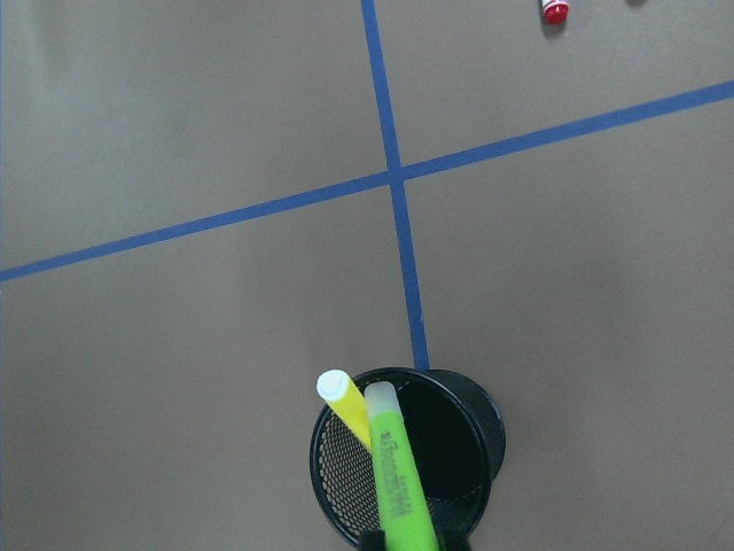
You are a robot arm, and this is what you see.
**what is distance of pixel <559, 502> to the camera
(Unit: centimetres)**
approx. 31.0 centimeters

**Give me the depth of pixel <319, 315>. (Unit: centimetres)**
approx. 38.0 centimeters

**Which is more close to camera, pixel <65, 364> or pixel <293, 431>?**
pixel <293, 431>

**How far back from the lens is pixel <162, 373> in centimetres?**
approx. 42.0 centimeters

**Distance from camera to pixel <350, 261>: does it exceed 70 centimeters?**
no

**Determine whether pixel <296, 198> is positioned at a distance of less than 90 centimeters from the camera.**
yes

